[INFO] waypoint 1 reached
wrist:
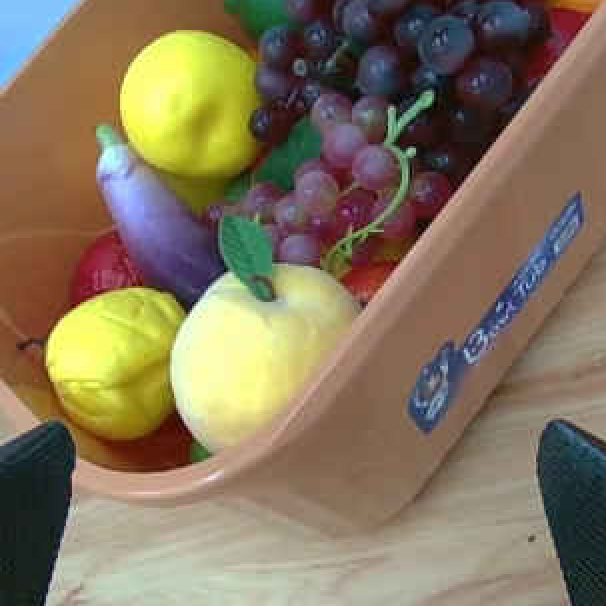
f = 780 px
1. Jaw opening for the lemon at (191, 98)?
~6.7 centimetres
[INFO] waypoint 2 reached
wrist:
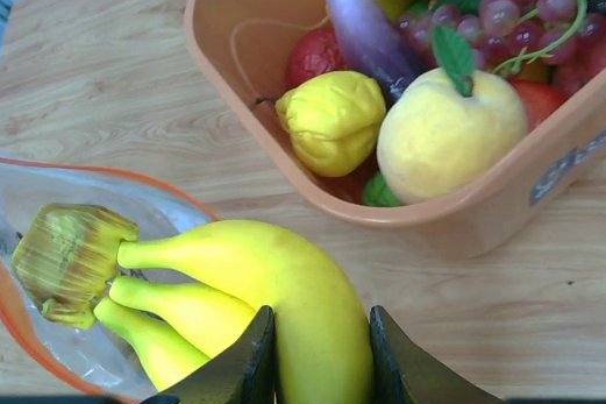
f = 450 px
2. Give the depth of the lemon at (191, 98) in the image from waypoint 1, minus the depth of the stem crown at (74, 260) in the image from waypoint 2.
17.6 centimetres
